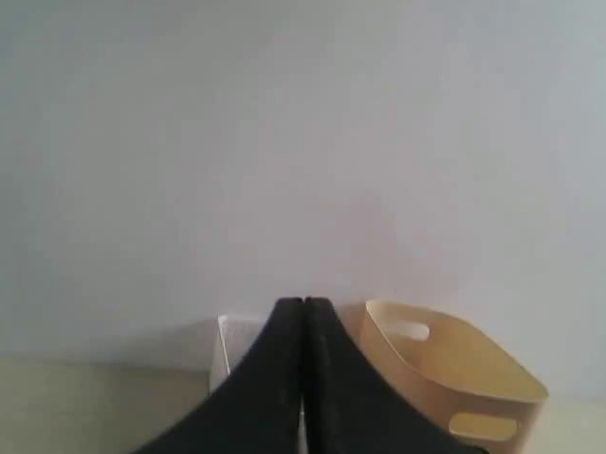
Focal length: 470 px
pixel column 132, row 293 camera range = 61.5 centimeters
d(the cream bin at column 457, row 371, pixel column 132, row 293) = 47.6 centimeters
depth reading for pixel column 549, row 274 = 76.9 centimeters
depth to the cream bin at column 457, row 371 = 71.3 centimeters
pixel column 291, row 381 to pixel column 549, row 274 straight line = 79.7 centimeters
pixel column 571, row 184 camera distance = 71.9 centimeters
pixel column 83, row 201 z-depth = 57.3 centimeters
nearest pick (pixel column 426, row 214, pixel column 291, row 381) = pixel column 291, row 381
